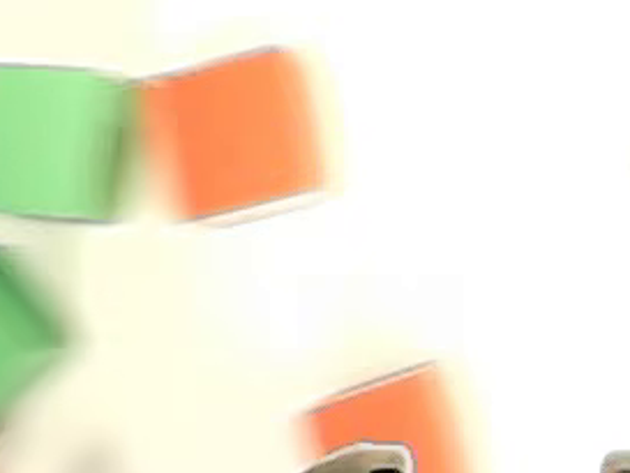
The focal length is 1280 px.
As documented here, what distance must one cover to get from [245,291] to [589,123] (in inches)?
2.45

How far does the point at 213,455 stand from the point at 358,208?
0.047 m

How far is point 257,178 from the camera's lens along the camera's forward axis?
194 millimetres

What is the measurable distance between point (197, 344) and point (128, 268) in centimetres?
1.8

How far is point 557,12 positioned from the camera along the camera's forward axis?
8.00 inches

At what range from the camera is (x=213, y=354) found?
0.682 ft

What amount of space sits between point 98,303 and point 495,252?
6.7 cm

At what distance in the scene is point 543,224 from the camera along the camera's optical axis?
7.90 inches

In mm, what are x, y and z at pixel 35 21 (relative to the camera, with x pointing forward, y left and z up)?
(218, 50, 38)

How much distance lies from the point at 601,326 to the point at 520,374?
15 millimetres

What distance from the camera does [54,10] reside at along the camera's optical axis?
218 millimetres

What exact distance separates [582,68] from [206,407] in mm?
83

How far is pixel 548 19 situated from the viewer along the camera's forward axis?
0.667ft

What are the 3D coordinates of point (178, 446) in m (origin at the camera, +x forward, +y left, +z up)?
(0.208, 0.023, -0.035)

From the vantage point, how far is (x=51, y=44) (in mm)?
217

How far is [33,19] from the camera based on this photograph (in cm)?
21.8

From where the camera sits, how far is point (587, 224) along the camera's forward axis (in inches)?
7.86

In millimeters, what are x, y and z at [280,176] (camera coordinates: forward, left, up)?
(194, 5, 9)
